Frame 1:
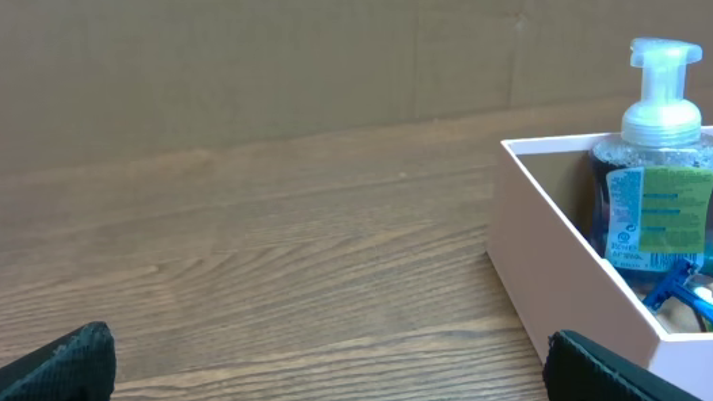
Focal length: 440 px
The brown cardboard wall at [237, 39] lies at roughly 0.535 m from the camera.
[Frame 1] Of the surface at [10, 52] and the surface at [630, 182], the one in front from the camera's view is the surface at [630, 182].
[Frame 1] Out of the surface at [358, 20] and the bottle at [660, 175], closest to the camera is the bottle at [660, 175].
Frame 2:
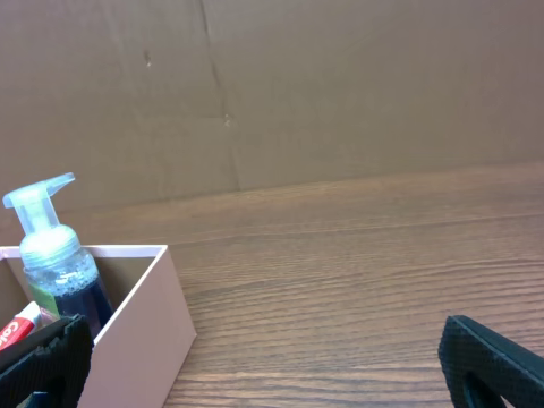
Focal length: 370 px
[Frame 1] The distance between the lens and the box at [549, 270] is 0.267 m.
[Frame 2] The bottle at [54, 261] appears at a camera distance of 0.277 m.
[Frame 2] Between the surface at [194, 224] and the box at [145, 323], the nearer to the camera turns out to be the box at [145, 323].
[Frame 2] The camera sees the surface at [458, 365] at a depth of 0.088 m.
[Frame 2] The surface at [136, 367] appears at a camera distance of 0.255 m.
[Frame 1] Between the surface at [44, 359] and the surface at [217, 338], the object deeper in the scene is the surface at [217, 338].
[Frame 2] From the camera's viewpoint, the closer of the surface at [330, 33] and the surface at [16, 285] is the surface at [16, 285].
